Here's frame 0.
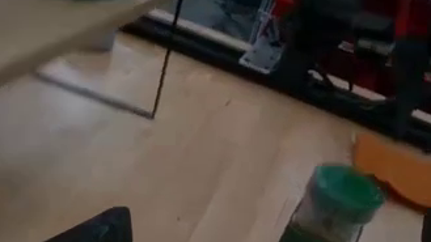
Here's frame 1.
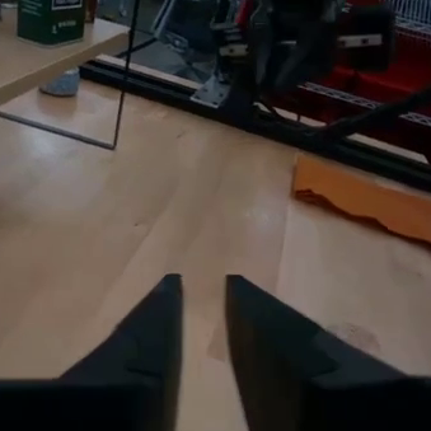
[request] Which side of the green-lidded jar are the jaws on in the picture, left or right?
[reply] right
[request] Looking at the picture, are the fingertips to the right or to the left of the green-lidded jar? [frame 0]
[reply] left
